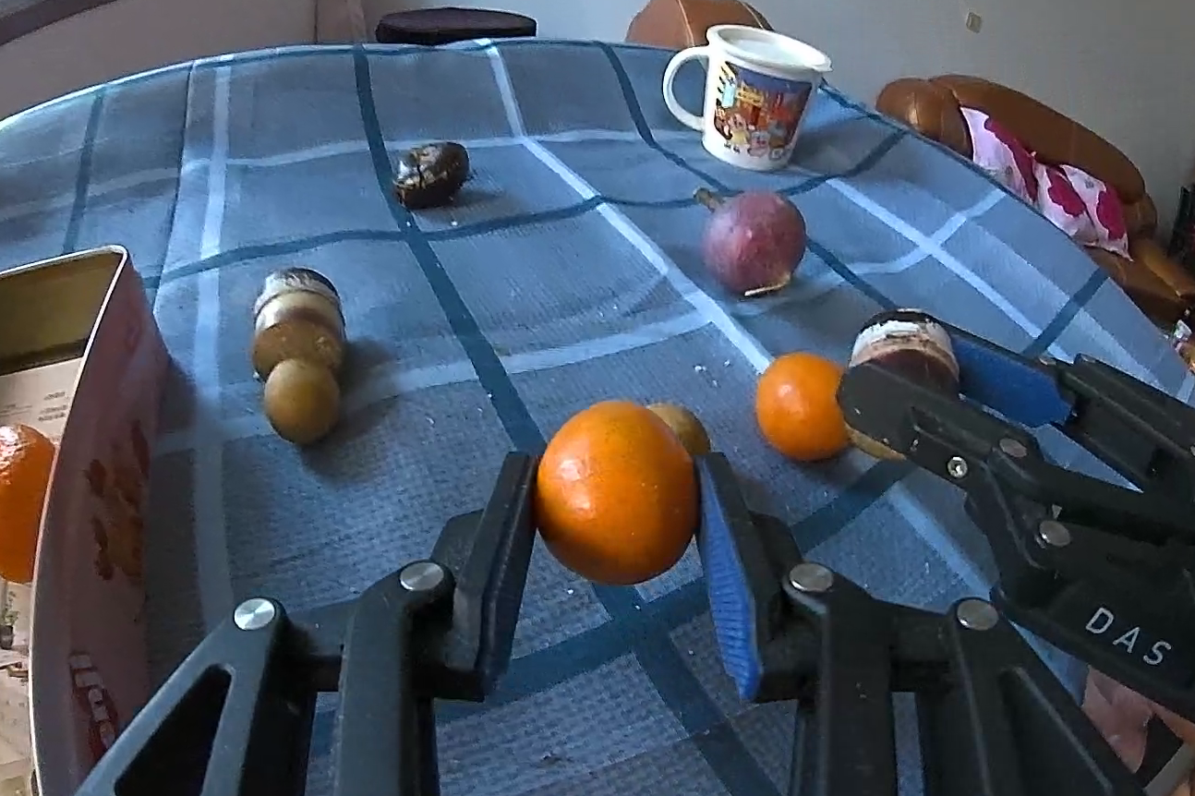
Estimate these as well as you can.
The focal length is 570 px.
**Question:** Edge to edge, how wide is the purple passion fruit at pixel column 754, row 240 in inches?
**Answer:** About 1.9 inches across.

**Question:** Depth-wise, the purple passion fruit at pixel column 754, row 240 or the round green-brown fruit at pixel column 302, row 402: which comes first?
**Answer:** That's the round green-brown fruit.

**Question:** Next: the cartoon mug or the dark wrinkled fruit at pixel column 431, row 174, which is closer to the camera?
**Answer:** The dark wrinkled fruit is nearer.

